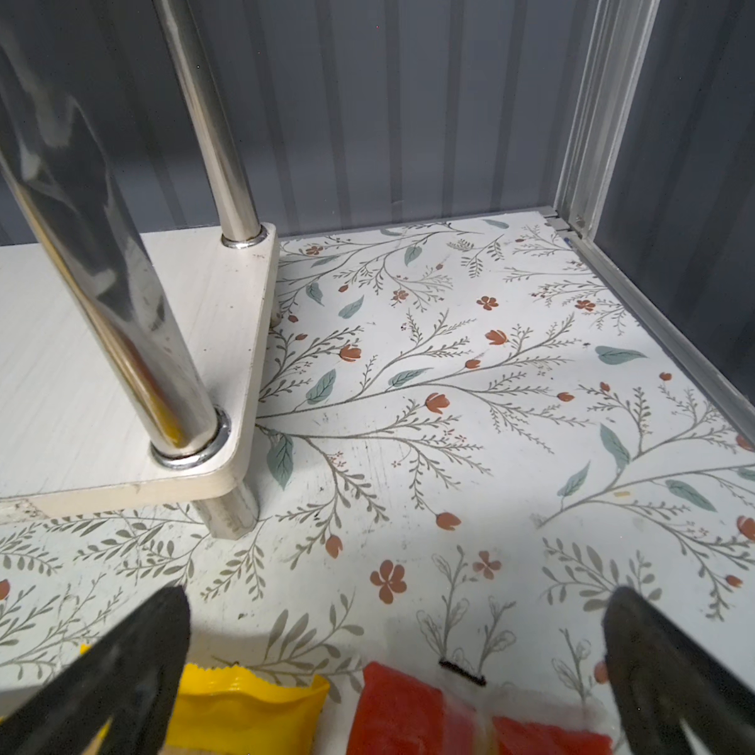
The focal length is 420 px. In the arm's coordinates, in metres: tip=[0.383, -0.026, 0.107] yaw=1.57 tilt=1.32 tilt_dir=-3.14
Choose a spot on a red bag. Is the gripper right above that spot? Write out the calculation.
Red bag: pixel (402, 713)
Where the gripper would land: (395, 700)
Offset right in the picture: about 0.002 m
Offset up in the picture: about -0.003 m
Picture right, in the arm's axes = (cos(yaw), sin(yaw)) = (cos(1.57), sin(1.57)) = (0.001, 1.000)
Picture up, in the arm's axes = (-sin(yaw), cos(yaw)) = (-1.000, 0.001)
Move = offset right * picture right + offset up * picture up = 0.002 * (0.001, 1.000) + (-0.003) * (-1.000, 0.001) = (0.003, 0.002) m
New position = tip + move = (0.383, -0.026) + (0.003, 0.002) = (0.386, -0.024) m
Length of the move = sqrt(0.003^2 + 0.002^2) = 0.004 m
Lined up (within 0.02 m)? 0.004 < 0.02, so yes
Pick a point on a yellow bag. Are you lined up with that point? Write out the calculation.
Yellow bag: pixel (251, 706)
Where the gripper would land: (395, 700)
Offset right in the picture: about -0.049 m
Offset up in the picture: about 0.000 m
Picture right, in the arm's axes = (cos(yaw), sin(yaw)) = (cos(1.57), sin(1.57)) = (0.001, 1.000)
Picture up, in the arm's axes = (-sin(yaw), cos(yaw)) = (-1.000, 0.001)
Move = offset right * picture right + offset up * picture up = -0.049 * (0.001, 1.000) + 0.000 * (-1.000, 0.001) = (0.000, -0.049) m
New position = tip + move = (0.383, -0.026) + (0.000, -0.049) = (0.383, -0.075) m
Length of the move = sqrt(0.000^2 + (-0.049)^2) = 0.049 m
Lined up (within 0.02 m)? 0.049 >= 0.02, so no
